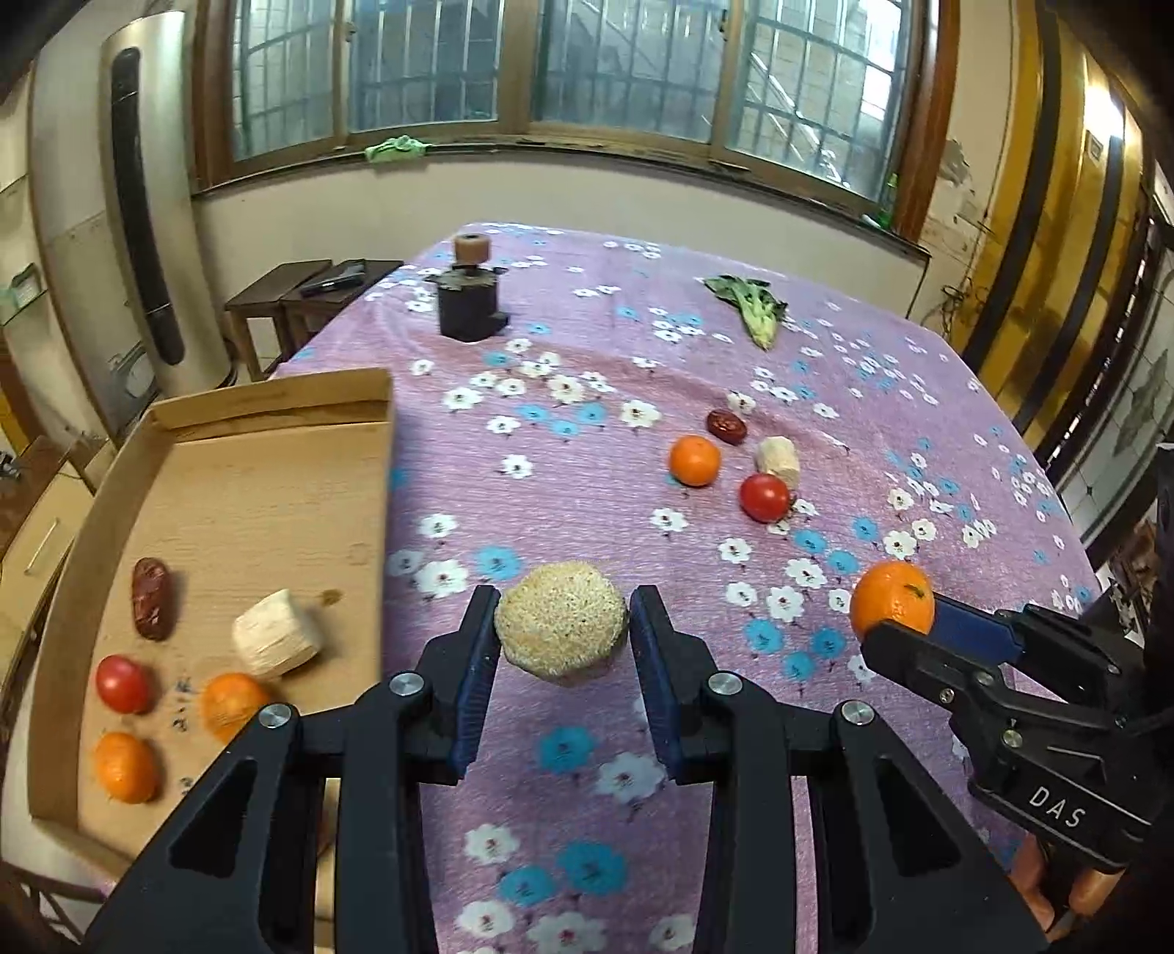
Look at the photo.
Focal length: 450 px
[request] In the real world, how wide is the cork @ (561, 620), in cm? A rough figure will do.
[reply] 3
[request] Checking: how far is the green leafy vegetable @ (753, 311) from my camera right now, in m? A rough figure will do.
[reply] 0.46
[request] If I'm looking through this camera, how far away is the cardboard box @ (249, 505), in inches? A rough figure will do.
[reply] 9
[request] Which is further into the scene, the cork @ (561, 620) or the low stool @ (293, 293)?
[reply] low stool
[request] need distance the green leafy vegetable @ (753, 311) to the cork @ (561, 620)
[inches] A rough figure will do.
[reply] 19
